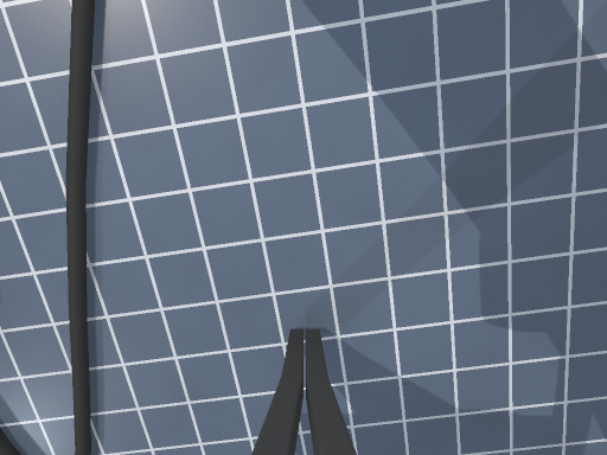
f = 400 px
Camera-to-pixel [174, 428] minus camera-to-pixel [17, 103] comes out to four centimetres.
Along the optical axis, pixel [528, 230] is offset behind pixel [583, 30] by two centimetres.
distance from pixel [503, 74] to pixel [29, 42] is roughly seventeen centimetres
